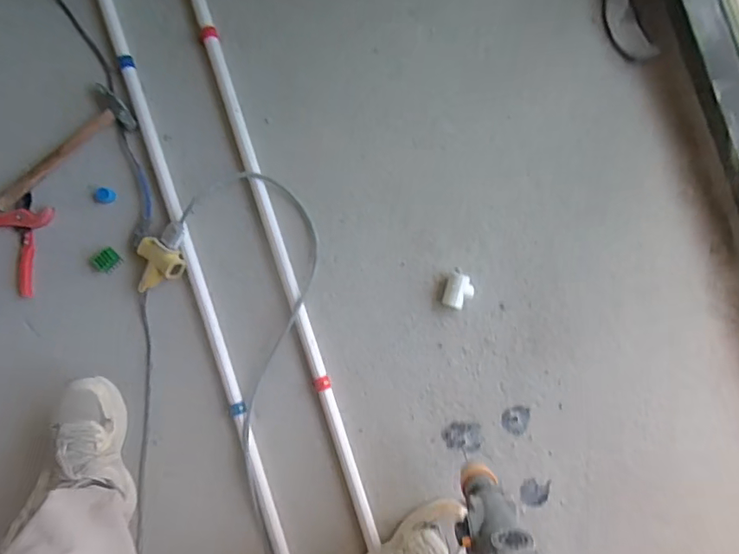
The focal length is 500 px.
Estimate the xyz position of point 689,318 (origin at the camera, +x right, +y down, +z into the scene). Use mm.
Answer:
(553, 71, 872)

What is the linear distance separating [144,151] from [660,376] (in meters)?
1.001

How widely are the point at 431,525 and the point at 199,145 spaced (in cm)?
79.4

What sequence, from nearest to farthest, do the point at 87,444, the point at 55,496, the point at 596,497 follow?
the point at 55,496 → the point at 87,444 → the point at 596,497

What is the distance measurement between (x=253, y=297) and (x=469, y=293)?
391 mm

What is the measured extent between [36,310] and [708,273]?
123.8 centimetres

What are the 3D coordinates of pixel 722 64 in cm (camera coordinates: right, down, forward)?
(56.6, -34.0, 80.7)

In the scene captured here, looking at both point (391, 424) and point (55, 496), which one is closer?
point (55, 496)

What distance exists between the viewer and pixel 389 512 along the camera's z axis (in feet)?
2.929

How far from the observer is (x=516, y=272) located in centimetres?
90.2

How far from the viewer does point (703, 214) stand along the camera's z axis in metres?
0.887

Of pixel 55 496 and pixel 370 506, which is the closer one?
pixel 55 496

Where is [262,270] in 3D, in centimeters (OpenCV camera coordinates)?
(-19.6, -1.2, 92.3)

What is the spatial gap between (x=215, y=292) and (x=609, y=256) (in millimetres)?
708

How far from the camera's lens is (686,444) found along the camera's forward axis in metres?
0.866

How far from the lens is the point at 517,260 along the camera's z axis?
90.3cm

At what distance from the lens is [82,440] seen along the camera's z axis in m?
0.809

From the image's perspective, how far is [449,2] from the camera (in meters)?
0.925

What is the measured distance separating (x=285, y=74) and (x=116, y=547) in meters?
0.805

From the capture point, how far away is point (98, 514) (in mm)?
717

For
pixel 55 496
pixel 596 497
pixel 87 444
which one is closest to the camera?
pixel 55 496

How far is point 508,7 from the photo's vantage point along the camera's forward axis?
91.9cm
